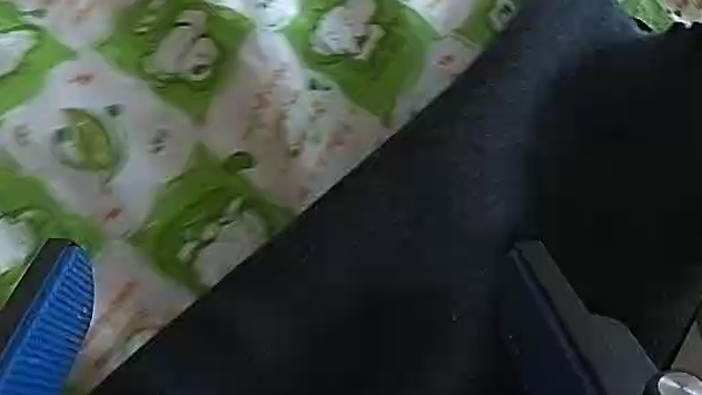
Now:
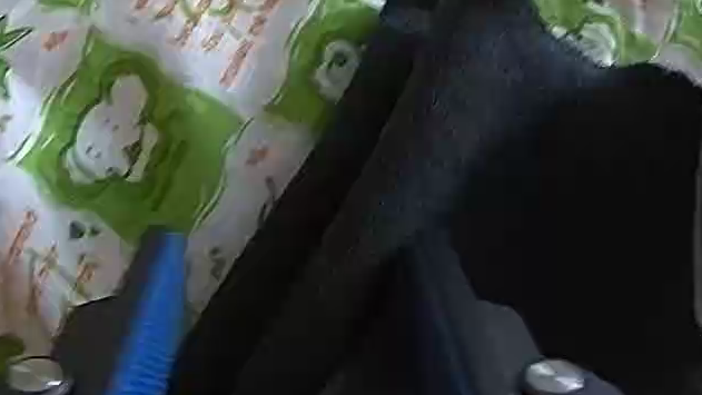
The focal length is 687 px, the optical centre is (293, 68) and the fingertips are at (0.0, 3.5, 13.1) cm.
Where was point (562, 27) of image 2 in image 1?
[652, 25]
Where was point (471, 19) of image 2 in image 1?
out of view
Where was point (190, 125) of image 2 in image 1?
[406, 29]
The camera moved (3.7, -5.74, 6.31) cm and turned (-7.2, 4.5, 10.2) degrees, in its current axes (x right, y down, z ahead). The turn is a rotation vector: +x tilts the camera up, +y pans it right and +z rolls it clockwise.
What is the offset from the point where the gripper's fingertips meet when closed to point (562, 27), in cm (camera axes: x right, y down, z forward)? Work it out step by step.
In image 1: (652, 25)
Lens distortion: too large to triangulate
Estimated depth ≈ 17.7 cm
Right of the camera ≈ 7.3 cm
Down from the camera ≈ -1.1 cm
From the fingertips = (right, down, depth) − fingertips = (7.3, -1.1, 17.7) − (0.0, 3.5, 13.1) = (7.3, -4.6, 4.6) cm
Between the fingers? no
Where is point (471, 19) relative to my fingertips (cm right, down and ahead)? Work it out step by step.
In image 1: out of view, so can't triangulate
Estimated depth ≈ 14.2 cm
Right of the camera = (x − centre x) × depth / focal length = (471 − 293) × 14.2 / 687 = 3.7 cm
Down from the camera = (y − centre y) × depth / focal length = (19 − 68) × 14.2 / 687 = -1.0 cm
From the fingertips = (right, down, depth) − fingertips = (3.7, -1.0, 14.2) − (0.0, 3.5, 13.1) = (3.7, -4.5, 1.1) cm
Between the fingers? no
